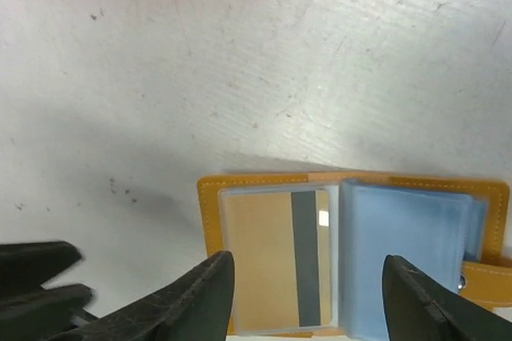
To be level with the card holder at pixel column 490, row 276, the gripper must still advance 28 mm.
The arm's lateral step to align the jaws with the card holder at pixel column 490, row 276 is 89 mm to the right.
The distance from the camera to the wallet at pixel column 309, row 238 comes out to 233 mm.
